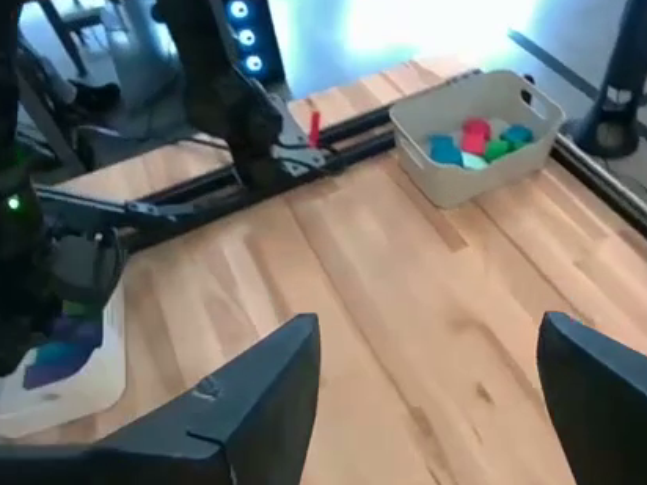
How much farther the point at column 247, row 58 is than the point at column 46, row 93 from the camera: 0.54 m.
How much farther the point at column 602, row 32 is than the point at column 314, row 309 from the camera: 1.78 m.
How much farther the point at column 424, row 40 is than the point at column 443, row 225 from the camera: 1.90 m.
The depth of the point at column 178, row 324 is 0.60 m.
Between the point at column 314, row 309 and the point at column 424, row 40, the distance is 2.30 m.
